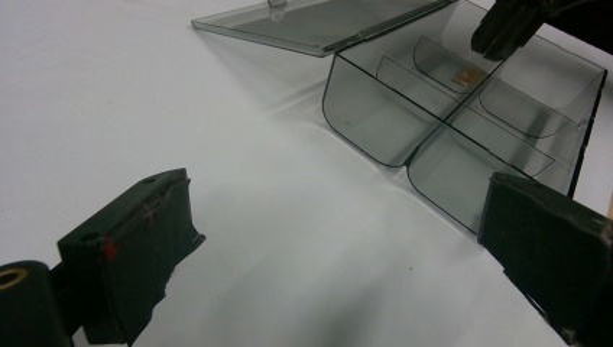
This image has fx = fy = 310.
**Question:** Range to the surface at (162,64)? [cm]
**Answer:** Close to 19.9 cm.

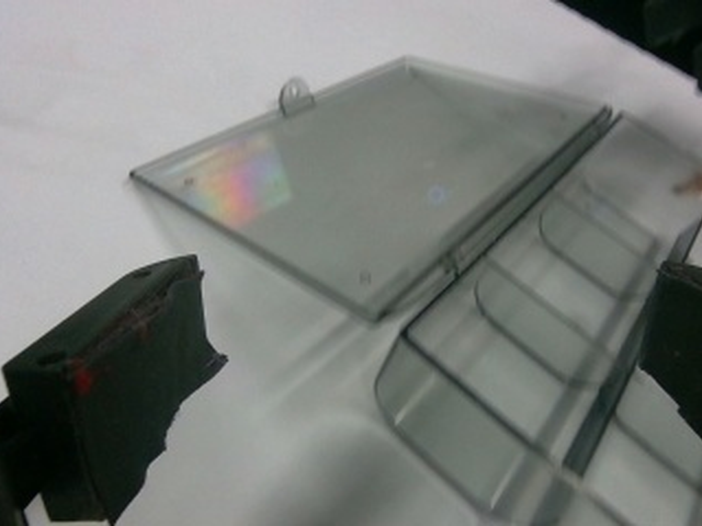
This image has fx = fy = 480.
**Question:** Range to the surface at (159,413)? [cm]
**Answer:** Close to 7.6 cm.

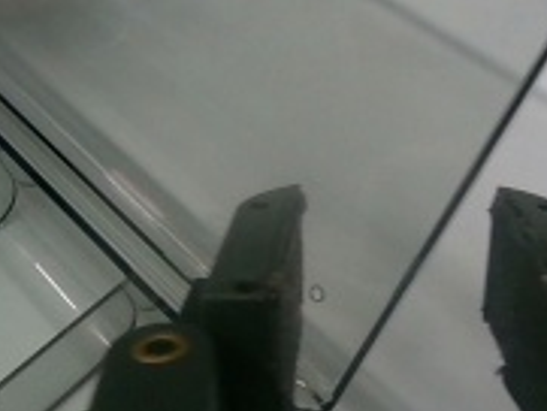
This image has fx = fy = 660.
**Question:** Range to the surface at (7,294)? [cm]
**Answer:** Close to 19.2 cm.

